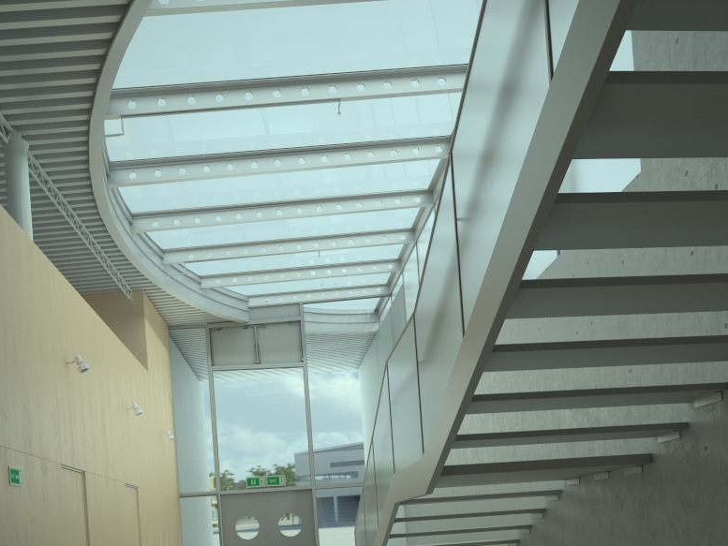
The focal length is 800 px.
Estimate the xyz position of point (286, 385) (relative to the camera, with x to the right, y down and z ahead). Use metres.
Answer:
(-1.66, 2.31, 17.05)

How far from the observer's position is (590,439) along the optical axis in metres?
5.15

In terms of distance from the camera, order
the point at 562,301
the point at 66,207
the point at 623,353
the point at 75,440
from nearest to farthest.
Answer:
1. the point at 562,301
2. the point at 623,353
3. the point at 75,440
4. the point at 66,207

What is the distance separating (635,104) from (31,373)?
6156 mm

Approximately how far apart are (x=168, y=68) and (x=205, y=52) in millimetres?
455

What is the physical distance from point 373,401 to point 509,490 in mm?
8607

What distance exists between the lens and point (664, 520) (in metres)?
5.03

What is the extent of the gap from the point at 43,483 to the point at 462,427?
575 centimetres

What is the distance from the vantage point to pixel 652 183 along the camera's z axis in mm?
5551

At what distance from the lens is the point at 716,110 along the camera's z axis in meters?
2.81

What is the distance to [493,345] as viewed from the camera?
3674 mm

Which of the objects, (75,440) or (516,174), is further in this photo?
(75,440)

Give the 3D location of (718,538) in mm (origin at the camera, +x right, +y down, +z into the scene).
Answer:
(2074, 1489, 4375)

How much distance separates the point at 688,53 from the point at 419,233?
911cm

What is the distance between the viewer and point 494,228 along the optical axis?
3586 mm

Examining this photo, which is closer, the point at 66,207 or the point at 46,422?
the point at 46,422

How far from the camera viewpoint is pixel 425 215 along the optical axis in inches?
535

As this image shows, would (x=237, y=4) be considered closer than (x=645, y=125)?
No

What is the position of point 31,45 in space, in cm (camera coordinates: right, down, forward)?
(-272, -176, 749)

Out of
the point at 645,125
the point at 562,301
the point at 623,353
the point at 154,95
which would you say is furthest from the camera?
the point at 154,95

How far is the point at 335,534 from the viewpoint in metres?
16.2

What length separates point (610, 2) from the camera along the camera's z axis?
7.85ft

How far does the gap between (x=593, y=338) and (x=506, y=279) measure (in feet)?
11.0
